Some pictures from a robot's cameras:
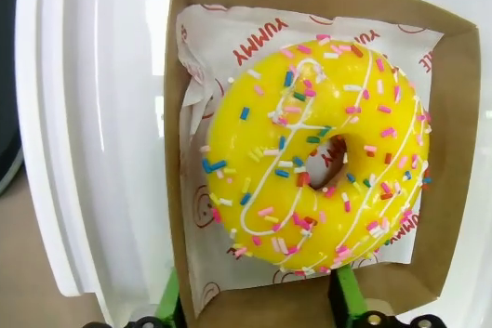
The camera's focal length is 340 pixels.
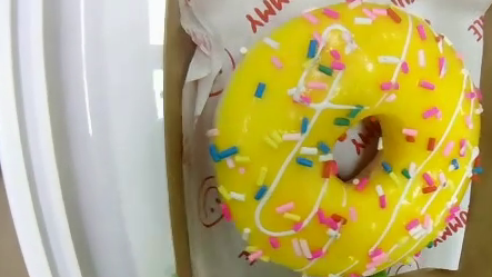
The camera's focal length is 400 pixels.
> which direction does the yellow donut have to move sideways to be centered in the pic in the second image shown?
Left
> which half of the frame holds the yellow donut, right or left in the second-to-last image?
Right
